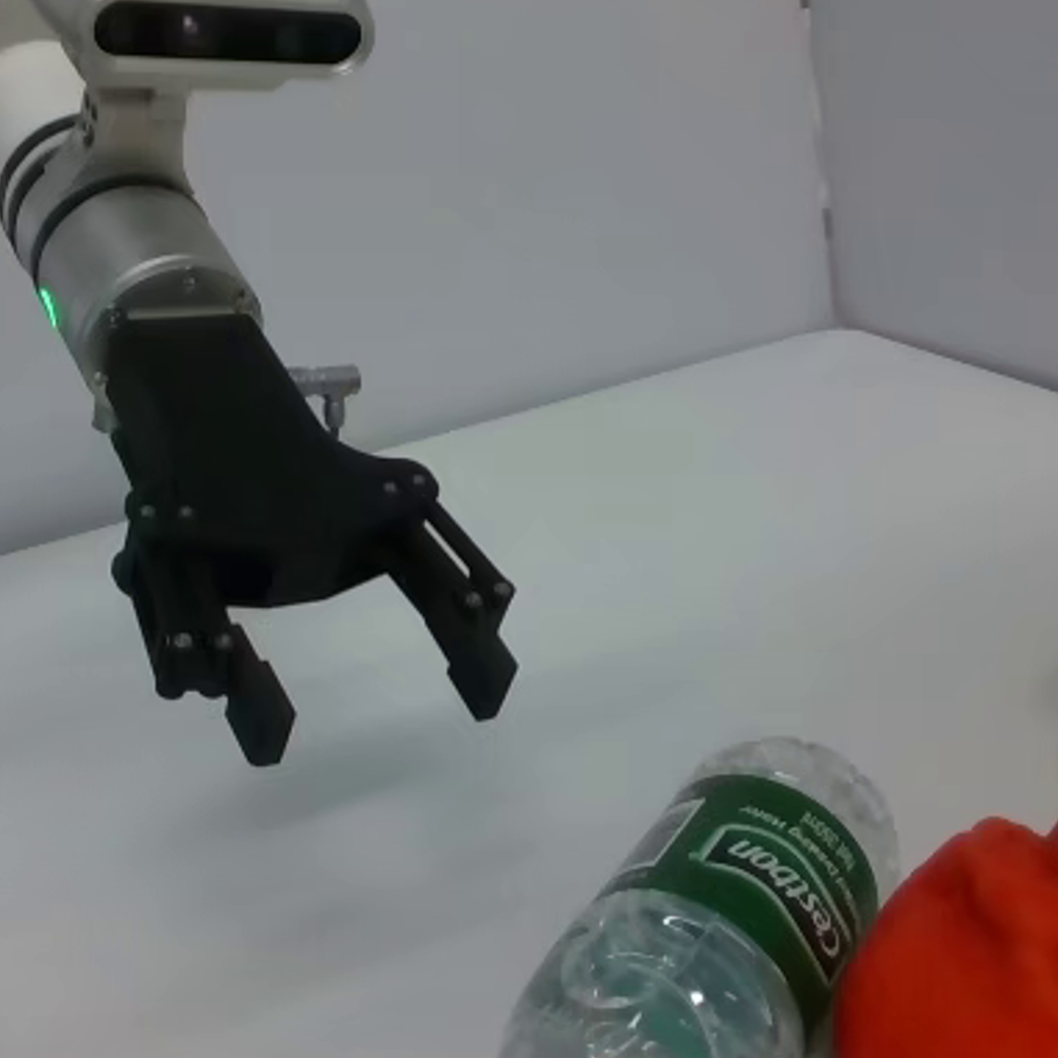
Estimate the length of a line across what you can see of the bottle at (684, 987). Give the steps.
True size ≈ 5.7 cm
Endpoints: (570, 930), (803, 1047)
Apparent size = sqrt((803 - 570)^2 + (1047 - 930)^2) = 261 px
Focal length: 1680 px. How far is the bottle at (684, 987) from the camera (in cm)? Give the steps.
Depth = focal length * true size / apparent size = 1680 * 5.7 / 261 = 36.7 cm
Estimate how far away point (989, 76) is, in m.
0.819
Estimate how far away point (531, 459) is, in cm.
89.3
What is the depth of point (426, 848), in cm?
54.6
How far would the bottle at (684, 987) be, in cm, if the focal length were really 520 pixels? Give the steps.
Depth = focal length * true size / apparent size = 520 * 5.7 / 261 = 11.4 cm
